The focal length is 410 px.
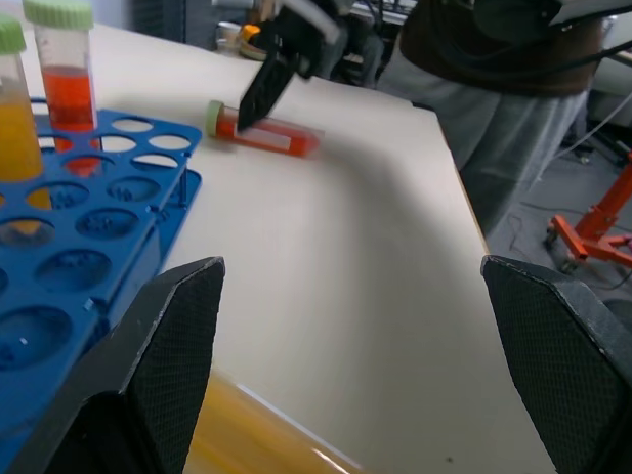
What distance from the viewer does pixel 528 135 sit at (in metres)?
0.811

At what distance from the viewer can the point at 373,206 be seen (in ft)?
1.136

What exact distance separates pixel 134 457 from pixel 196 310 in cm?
2.9

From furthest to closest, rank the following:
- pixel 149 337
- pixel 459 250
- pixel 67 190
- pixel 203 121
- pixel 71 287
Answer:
pixel 203 121, pixel 459 250, pixel 67 190, pixel 71 287, pixel 149 337

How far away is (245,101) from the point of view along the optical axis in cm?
35.0

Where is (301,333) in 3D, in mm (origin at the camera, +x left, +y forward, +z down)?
(8, 216, 52)

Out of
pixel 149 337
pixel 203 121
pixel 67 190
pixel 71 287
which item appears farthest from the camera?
pixel 203 121

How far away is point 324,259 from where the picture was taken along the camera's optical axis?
0.271m

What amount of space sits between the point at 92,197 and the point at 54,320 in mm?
83

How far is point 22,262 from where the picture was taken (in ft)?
0.541

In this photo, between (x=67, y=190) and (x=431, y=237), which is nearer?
(x=67, y=190)

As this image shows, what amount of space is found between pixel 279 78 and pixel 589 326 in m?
0.319

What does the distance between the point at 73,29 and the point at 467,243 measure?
12.23 inches

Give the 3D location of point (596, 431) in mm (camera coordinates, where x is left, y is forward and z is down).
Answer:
(-43, 62, 30)

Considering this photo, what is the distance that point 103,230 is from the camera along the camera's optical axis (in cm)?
19.8

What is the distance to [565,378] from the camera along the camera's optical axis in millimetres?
69

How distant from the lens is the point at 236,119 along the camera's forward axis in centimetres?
39.2

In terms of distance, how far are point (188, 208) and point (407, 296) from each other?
16.1 centimetres

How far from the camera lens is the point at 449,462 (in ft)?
0.560

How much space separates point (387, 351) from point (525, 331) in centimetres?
14.1

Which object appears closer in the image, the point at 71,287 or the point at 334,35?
the point at 71,287

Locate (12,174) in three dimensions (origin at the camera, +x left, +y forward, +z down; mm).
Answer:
(159, 209, -33)

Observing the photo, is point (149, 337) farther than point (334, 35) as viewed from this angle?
No
